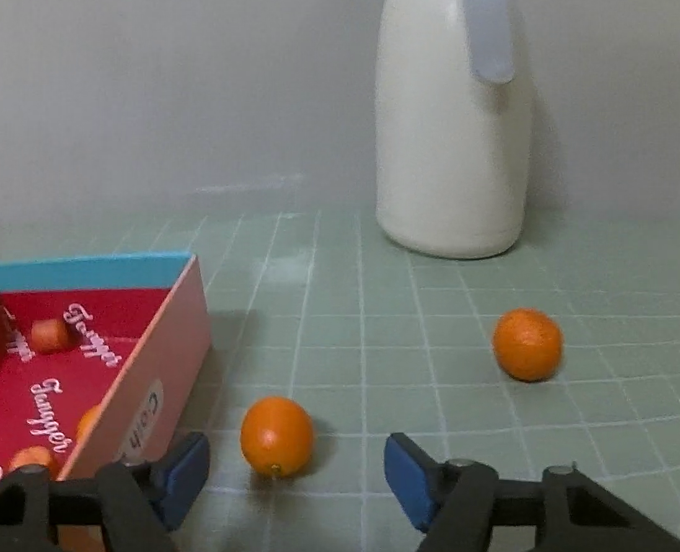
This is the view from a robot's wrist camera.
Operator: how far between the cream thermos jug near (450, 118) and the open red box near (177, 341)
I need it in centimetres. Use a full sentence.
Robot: Measured in 3D, the distance from the cream thermos jug near (450, 118) to the open red box near (177, 341) is 23.1 cm.
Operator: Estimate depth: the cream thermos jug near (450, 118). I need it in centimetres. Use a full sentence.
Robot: The distance between the lens and the cream thermos jug near (450, 118) is 30.6 cm.
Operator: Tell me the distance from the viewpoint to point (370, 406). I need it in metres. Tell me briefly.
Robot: From the lens, point (370, 406) is about 0.217 m away.
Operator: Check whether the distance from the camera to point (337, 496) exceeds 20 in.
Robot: nope
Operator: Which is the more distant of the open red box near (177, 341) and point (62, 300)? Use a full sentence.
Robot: Of the pair the open red box near (177, 341) and point (62, 300), the one farther out is point (62, 300).
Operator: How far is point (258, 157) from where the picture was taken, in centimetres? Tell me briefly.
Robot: The range from the camera to point (258, 157) is 48.1 cm.
